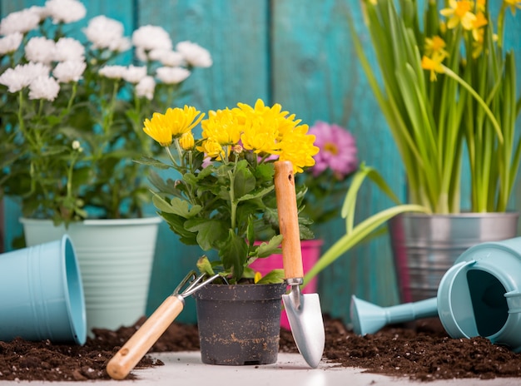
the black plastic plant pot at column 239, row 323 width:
10 centimeters
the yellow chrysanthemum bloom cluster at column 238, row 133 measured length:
20 centimeters
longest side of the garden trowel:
24 centimeters
